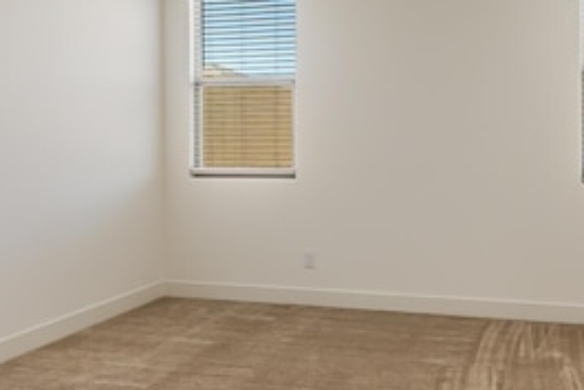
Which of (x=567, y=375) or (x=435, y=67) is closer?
(x=567, y=375)

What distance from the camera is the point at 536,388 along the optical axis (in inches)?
114

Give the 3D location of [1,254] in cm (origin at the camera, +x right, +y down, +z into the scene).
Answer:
(-151, 29, 365)

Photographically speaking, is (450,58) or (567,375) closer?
(567,375)

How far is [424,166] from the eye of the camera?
4070 millimetres

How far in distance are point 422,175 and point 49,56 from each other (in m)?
2.40

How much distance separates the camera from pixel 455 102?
12.9 feet

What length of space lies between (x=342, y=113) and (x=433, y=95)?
655 mm

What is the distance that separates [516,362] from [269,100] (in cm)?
248

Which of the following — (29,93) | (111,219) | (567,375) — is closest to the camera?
(567,375)

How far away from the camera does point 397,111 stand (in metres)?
4.10

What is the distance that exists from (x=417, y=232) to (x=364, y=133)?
77 centimetres

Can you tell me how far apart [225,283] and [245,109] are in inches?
51.1

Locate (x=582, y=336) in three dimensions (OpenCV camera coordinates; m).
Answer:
(1.76, 0.84, 3.55)

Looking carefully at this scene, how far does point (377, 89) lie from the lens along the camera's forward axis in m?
4.14

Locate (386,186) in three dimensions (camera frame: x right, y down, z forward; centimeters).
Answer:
(68, -7, 420)

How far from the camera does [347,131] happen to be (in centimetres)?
427

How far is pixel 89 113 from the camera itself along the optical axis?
13.7 feet

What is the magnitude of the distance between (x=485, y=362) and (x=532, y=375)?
0.28m

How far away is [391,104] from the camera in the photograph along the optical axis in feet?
13.5

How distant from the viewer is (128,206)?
4.57 meters

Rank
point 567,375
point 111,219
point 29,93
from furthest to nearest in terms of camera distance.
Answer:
point 111,219
point 29,93
point 567,375

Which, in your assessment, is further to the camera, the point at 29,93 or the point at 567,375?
the point at 29,93
